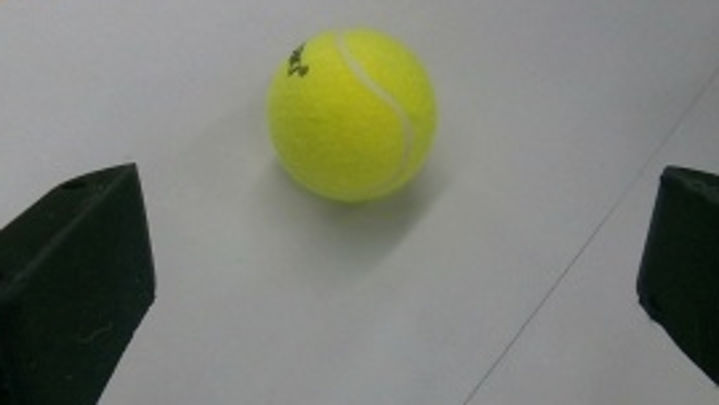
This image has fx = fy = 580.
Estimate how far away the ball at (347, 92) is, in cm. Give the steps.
True span ~ 6.4 cm
Endpoints: (335, 29), (369, 201)
Apparent span = sqrt((369 - 335)**2 + (201 - 29)**2) = 175 px
Distance = focal length * true span / apparent span = 580 * 6.4 / 175 = 21.2 cm
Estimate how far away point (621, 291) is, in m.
0.24
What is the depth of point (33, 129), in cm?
25.2
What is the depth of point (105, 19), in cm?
29.0
